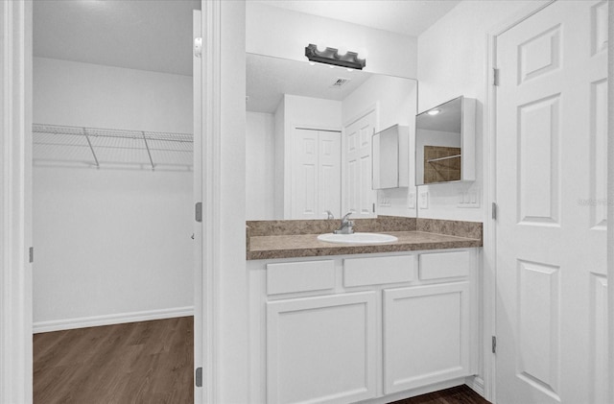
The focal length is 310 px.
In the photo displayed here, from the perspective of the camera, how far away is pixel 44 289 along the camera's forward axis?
271 cm

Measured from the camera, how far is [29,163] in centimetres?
119

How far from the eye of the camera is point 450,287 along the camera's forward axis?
1.71 meters

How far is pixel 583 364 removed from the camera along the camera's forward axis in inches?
50.9

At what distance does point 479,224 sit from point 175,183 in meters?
2.64

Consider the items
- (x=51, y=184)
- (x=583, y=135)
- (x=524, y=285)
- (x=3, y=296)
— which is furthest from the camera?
(x=51, y=184)

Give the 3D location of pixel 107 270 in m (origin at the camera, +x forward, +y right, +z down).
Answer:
(2.87, -1.83, 0.63)

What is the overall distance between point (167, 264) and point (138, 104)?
1552mm

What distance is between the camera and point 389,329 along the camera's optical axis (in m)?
1.57

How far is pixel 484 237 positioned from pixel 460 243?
161 mm

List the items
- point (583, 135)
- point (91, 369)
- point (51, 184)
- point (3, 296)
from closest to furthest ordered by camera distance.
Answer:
point (3, 296), point (583, 135), point (91, 369), point (51, 184)

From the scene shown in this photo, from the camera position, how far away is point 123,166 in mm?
2914

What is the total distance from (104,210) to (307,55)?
2.28 meters

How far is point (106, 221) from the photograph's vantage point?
9.41ft

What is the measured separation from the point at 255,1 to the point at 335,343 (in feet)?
6.61

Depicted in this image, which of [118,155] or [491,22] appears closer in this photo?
[491,22]

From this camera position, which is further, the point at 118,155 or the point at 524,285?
the point at 118,155

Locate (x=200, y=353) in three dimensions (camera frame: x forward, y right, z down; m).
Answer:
(1.34, -0.45, 0.65)

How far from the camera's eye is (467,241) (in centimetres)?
175

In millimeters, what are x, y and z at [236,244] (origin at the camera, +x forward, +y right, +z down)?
(1279, -288, 172)

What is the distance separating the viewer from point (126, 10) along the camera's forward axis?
82.2 inches

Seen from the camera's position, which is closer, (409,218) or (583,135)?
(583,135)

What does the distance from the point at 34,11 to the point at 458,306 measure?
3.21m
